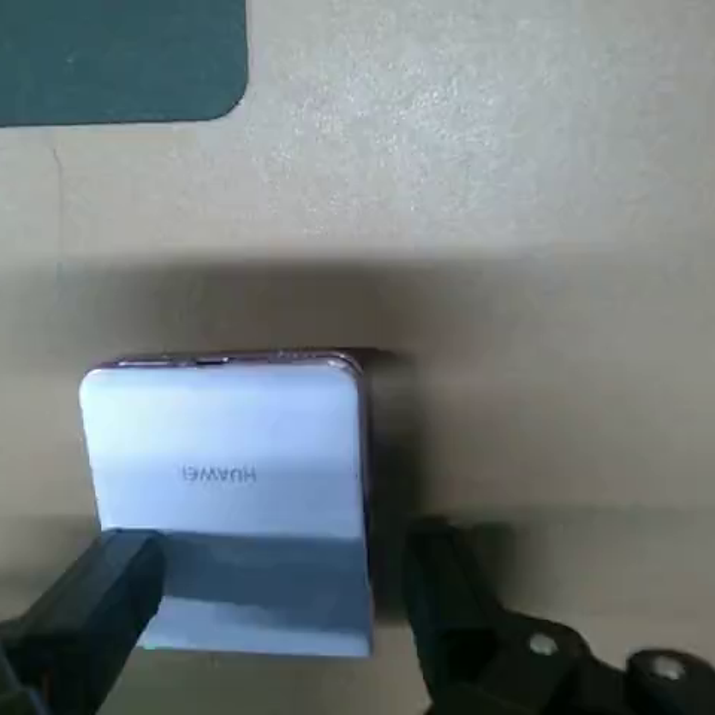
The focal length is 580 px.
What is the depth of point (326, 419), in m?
0.137
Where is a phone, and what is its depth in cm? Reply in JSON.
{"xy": [225, 478], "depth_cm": 14.3}
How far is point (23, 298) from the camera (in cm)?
15.7
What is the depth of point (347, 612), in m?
0.150
